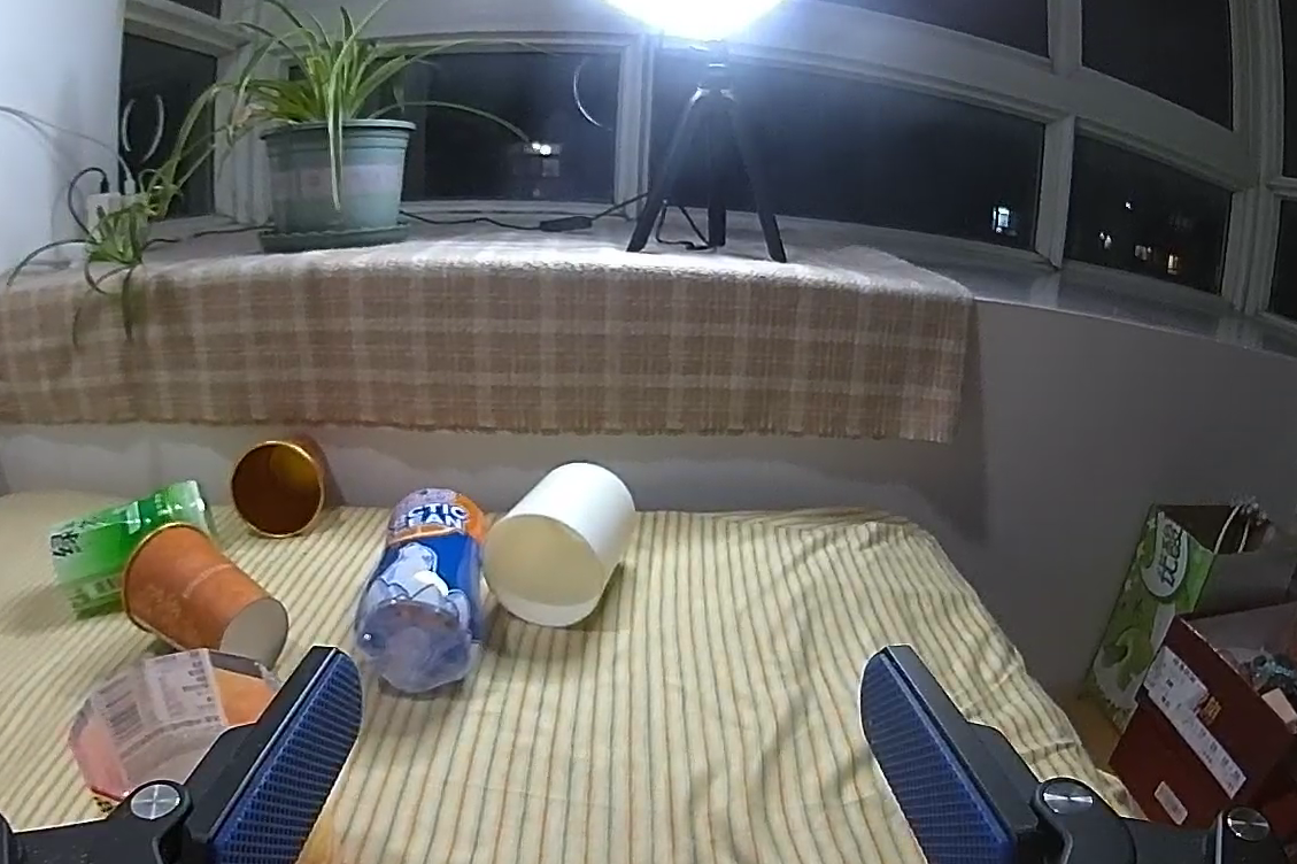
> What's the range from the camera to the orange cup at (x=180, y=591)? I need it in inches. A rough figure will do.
From where the picture was taken, the orange cup at (x=180, y=591) is about 12 in away.
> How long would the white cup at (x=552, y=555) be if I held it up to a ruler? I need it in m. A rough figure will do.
Judging from the image, the white cup at (x=552, y=555) is about 0.11 m long.
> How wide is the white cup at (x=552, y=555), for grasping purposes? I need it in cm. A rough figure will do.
The span of the white cup at (x=552, y=555) from edge to edge is 7 cm.
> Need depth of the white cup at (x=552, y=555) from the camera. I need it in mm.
The range from the camera to the white cup at (x=552, y=555) is 385 mm.
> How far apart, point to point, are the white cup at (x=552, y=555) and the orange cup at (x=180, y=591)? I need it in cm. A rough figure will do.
As the crow flies, the white cup at (x=552, y=555) to the orange cup at (x=180, y=591) is 20 cm.
